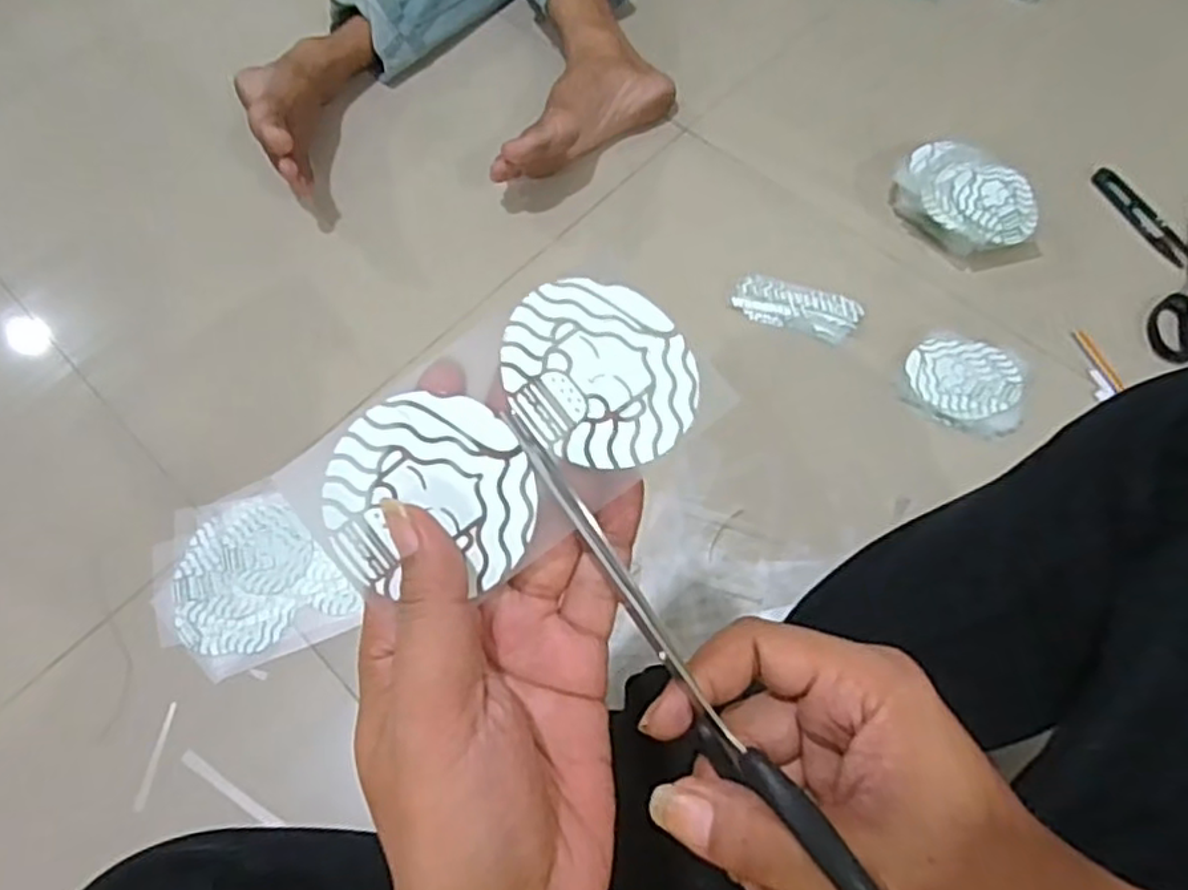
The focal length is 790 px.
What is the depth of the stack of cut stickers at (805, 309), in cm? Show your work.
Edges: (733, 289), (859, 324)
Actual span ≈ 11.8 cm
Span in pixels = sqrt((859 - 733)^2 + (324 - 289)^2) = 131 px
Depth = focal length * actual span / span in pixels = 790 * 11.8 / 131 = 71.2 cm
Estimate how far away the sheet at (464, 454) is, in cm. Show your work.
Edges: (336, 565), (676, 324)
Actual span ≈ 13.7 cm
Span in pixels = sqrt((676 - 336)^2 + (565 - 324)^2) = 417 px
Depth = focal length * actual span / span in pixels = 790 * 13.7 / 417 = 26.0 cm
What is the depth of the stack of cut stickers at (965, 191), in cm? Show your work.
Edges: (892, 198), (1036, 198)
Actual span ≈ 13.3 cm
Span in pixels = 1036 - 892 = 144 px
Depth = focal length * actual span / span in pixels = 790 * 13.3 / 144 = 73.0 cm
